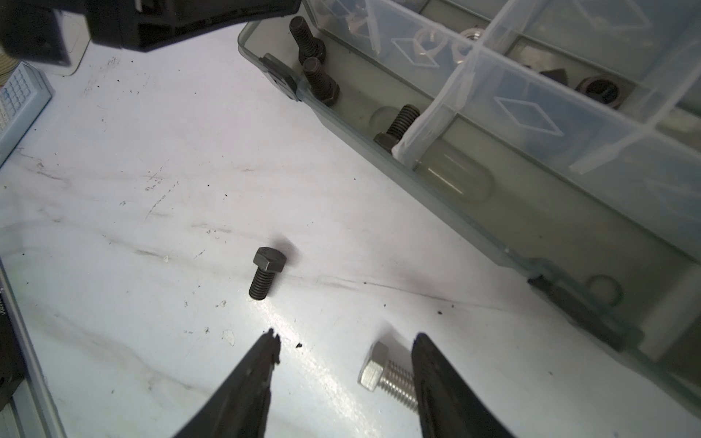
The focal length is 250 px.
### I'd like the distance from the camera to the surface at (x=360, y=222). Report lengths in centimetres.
17.9 centimetres

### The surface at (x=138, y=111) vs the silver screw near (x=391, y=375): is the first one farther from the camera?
Yes

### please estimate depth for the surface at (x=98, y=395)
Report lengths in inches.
8.7 inches

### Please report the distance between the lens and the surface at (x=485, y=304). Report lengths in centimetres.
14.7 centimetres

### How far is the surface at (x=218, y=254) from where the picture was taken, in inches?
8.2 inches

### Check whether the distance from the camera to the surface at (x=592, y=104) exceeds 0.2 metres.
No

